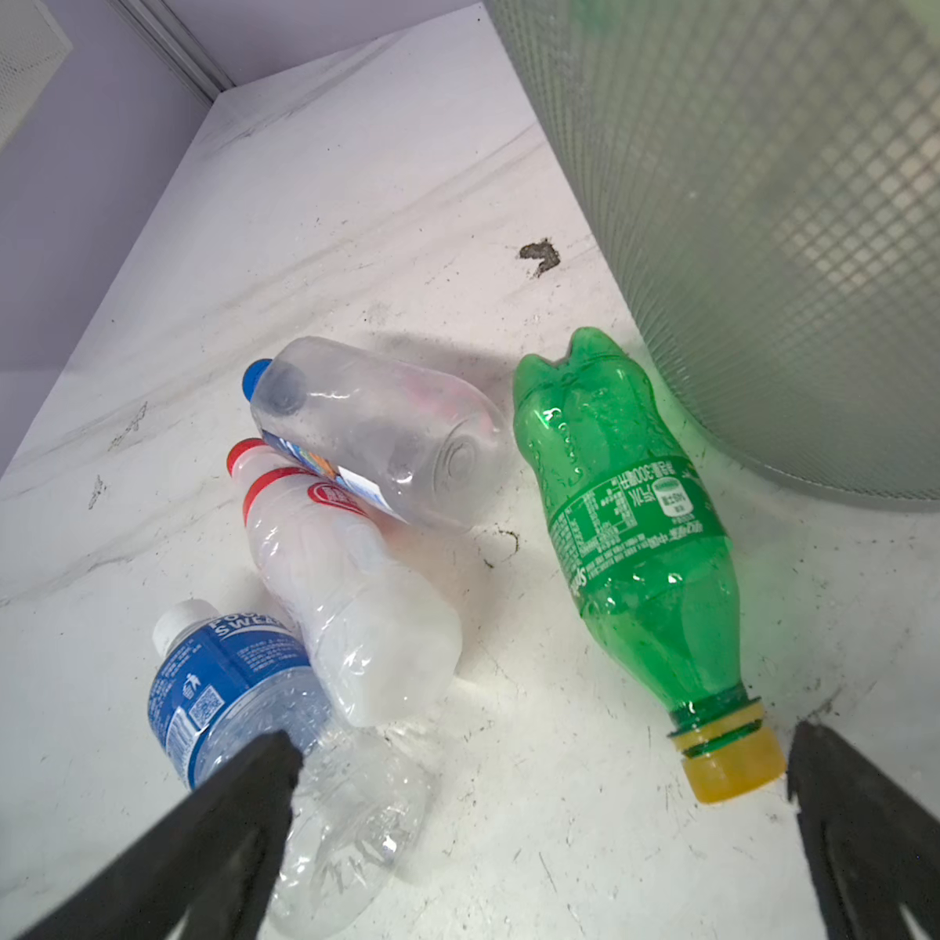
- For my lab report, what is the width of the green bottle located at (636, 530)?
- approx. 54 mm
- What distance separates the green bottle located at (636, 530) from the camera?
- approx. 172 mm
